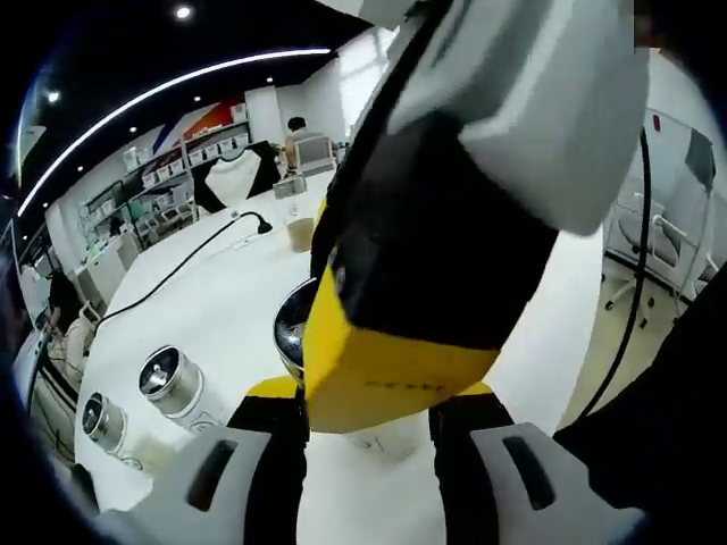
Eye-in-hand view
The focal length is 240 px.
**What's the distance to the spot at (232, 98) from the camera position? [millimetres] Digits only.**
3296

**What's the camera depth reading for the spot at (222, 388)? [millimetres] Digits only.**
165

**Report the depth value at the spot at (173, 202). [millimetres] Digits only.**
2899

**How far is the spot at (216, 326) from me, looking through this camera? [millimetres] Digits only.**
239

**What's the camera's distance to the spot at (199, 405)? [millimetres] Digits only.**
102

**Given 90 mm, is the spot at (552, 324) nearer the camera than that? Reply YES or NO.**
NO.

